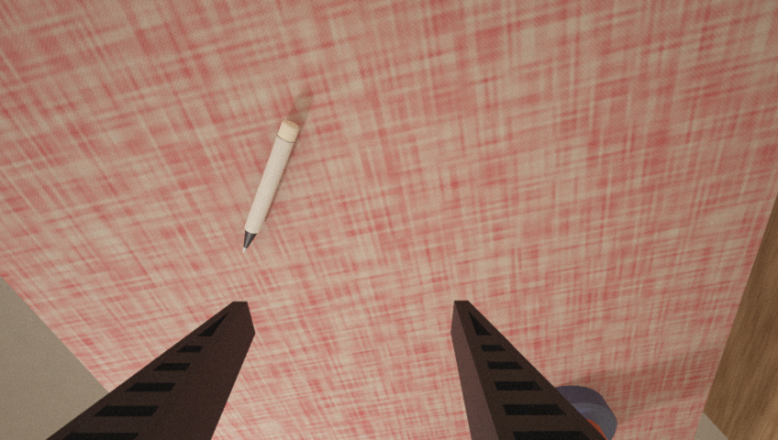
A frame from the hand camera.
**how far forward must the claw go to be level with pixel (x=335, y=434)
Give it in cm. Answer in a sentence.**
The axial distance from the jaws to pixel (x=335, y=434) is 10.7 centimeters.

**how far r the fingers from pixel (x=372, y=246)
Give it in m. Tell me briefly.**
Measured from the fingertips, pixel (x=372, y=246) is 0.116 meters away.

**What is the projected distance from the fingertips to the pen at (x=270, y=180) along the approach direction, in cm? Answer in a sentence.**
Along where the gripper points, the separation between its tips and the pen at (x=270, y=180) is 9.9 centimeters.

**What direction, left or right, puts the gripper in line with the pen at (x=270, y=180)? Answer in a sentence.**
The lateral correction needed for the pen at (x=270, y=180) is to the left.

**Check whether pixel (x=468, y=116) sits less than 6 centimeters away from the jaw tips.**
no

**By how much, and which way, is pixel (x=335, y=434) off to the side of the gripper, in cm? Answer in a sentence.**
Measured sideways from the fingers, the position of pixel (x=335, y=434) is 4.1 centimeters to the left.

